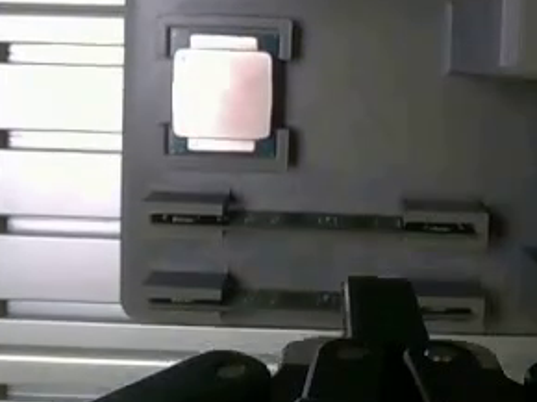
(1) How wide is the square silver processor near (221, 87) where the fingers would close on it? [inches]
Solution: about 1.6 in
